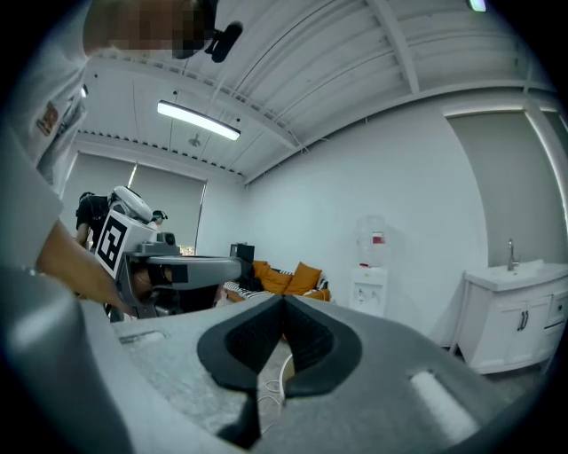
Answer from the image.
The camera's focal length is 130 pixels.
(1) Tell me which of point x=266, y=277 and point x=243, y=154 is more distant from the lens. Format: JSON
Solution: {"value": "point x=243, y=154"}
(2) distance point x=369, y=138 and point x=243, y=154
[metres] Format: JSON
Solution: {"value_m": 2.4}
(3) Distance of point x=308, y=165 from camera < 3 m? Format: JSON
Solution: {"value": true}
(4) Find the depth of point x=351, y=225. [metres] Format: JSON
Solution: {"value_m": 1.5}
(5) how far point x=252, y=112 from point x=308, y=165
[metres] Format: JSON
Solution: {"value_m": 1.2}
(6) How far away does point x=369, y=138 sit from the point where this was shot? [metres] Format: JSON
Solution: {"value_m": 1.4}
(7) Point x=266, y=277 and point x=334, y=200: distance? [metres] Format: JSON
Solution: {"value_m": 1.5}
